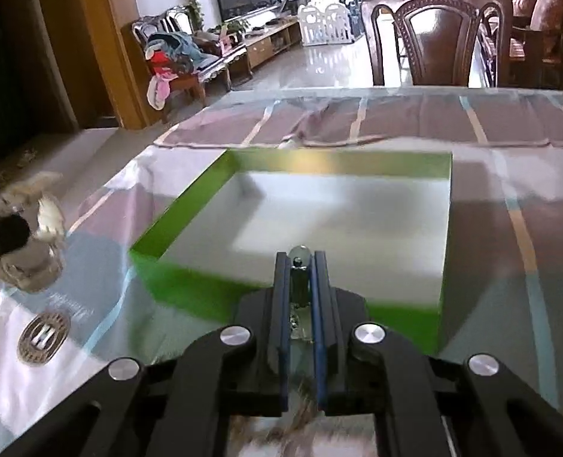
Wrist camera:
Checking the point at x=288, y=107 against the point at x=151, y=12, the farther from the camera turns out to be the point at x=151, y=12.
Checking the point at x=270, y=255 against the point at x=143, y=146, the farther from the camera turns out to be the point at x=143, y=146.
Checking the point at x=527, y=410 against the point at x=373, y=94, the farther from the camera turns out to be the point at x=373, y=94.
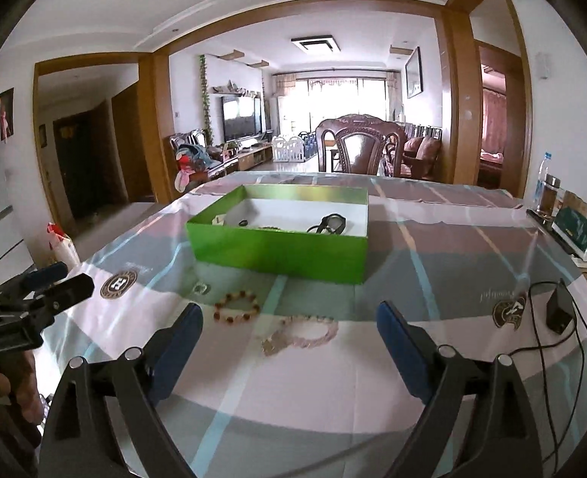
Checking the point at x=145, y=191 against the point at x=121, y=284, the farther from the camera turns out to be the point at x=145, y=191.
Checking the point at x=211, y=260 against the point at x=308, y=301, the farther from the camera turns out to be the point at x=211, y=260.
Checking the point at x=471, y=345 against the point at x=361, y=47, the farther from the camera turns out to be the point at x=361, y=47.
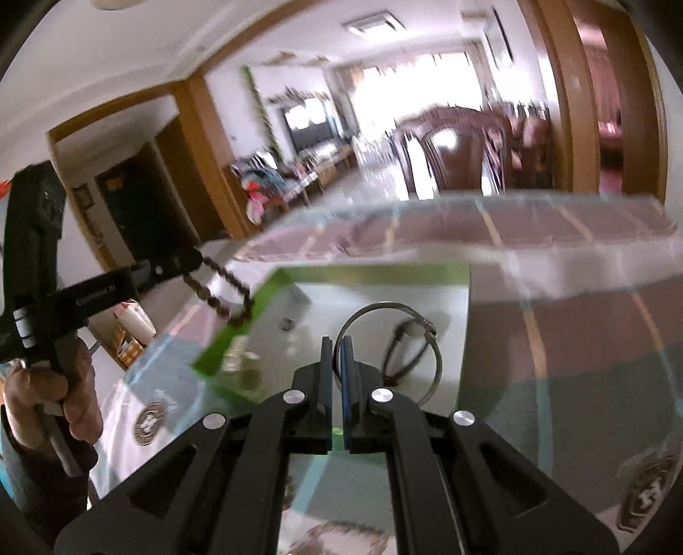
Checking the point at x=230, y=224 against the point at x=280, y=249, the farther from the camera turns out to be the point at x=230, y=224.
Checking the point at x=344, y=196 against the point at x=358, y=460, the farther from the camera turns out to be the point at x=344, y=196.
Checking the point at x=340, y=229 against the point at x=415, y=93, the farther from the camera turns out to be the point at x=415, y=93.
